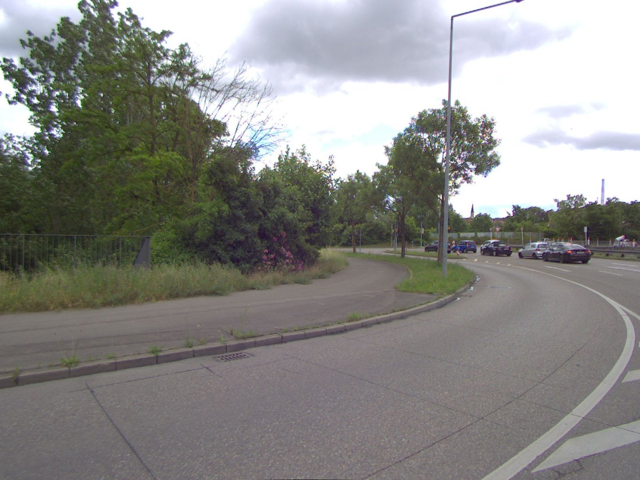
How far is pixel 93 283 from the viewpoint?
8.32 metres

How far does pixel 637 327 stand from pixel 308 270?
10143 millimetres

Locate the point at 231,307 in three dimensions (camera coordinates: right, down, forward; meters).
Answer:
(-1.84, 1.35, 8.15)

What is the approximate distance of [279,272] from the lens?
13.5 meters

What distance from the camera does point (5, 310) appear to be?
7.12 m

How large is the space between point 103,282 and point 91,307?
0.92 meters

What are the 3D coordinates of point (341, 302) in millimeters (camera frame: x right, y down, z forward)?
(500, 1424, 9306)

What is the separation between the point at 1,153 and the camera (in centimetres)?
3368

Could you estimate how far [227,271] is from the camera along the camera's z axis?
1159 centimetres

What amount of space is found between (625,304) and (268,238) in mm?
10930

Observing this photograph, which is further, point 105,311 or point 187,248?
point 187,248

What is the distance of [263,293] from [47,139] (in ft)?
74.6

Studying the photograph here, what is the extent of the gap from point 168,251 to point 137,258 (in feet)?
7.70

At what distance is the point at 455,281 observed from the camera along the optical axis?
14.4m

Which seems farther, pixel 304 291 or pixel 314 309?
pixel 304 291

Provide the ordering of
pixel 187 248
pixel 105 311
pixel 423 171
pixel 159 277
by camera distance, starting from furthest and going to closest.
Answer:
pixel 423 171
pixel 187 248
pixel 159 277
pixel 105 311

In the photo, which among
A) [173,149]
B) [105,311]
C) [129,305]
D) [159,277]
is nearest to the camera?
[105,311]

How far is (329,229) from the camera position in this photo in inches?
746

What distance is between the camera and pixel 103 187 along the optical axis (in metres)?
18.8

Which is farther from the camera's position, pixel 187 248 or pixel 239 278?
pixel 187 248

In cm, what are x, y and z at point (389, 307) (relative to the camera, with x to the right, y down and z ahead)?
(158, 148, 896)

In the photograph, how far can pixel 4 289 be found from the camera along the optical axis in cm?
774

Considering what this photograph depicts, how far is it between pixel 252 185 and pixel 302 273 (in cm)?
365
